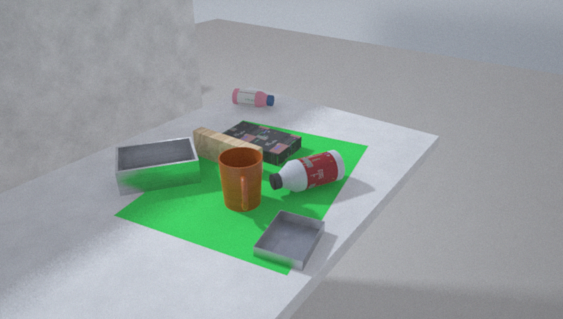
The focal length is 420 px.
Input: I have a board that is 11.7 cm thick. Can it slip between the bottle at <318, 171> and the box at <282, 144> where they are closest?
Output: no
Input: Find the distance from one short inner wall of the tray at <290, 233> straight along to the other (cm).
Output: 9.8
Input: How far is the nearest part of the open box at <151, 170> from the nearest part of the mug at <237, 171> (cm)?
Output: 7.0
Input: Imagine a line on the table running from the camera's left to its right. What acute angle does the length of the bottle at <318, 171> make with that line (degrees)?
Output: 27
